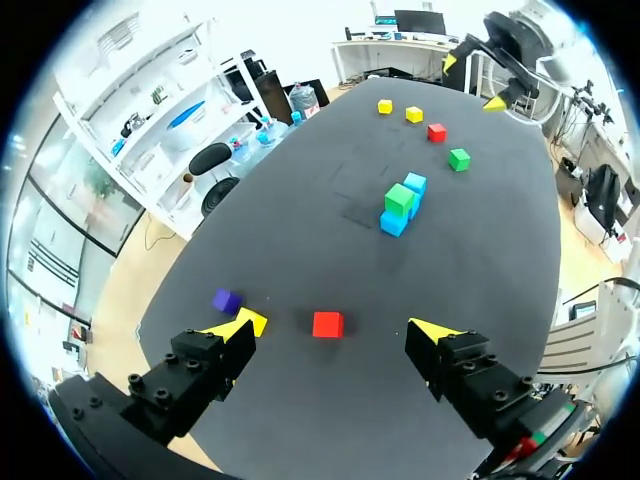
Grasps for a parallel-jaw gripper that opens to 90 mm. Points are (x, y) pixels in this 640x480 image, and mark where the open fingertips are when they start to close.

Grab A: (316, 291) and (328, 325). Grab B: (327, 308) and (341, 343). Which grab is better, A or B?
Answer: B

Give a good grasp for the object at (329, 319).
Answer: [[311, 325], [351, 327]]

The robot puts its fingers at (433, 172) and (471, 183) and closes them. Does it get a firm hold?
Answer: No

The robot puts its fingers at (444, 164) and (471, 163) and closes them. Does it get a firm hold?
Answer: Yes

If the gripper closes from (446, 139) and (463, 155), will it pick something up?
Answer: No

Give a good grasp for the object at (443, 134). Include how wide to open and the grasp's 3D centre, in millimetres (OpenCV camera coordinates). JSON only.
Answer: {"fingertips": [[422, 136], [450, 138]], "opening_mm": 66, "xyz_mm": [234, -233, 374]}

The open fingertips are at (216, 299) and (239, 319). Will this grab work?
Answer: Yes

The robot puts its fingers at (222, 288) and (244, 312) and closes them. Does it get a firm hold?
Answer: Yes

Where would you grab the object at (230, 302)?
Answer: [[225, 318], [235, 288]]

